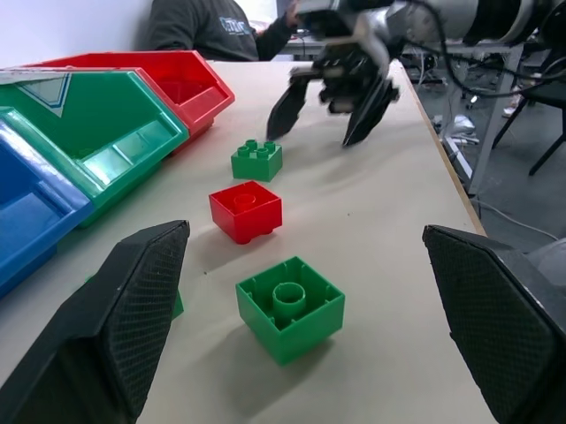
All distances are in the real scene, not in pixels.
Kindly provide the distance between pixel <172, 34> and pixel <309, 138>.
90.7 centimeters.
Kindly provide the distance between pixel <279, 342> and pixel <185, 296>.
6.5 centimeters.
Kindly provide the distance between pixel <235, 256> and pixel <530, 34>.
36.7 centimeters.
